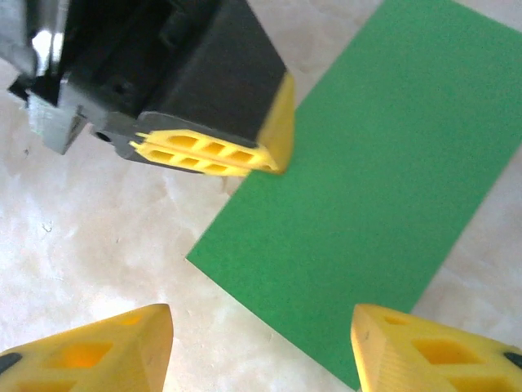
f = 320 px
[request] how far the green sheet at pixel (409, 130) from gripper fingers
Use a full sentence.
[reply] From the fingertips, the distance to the green sheet at pixel (409, 130) comes to 120 mm.
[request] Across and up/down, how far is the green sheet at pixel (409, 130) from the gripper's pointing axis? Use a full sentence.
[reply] The sideways and vertical offset from the gripper's axis to the green sheet at pixel (409, 130) is 73 mm to the right and 34 mm up.
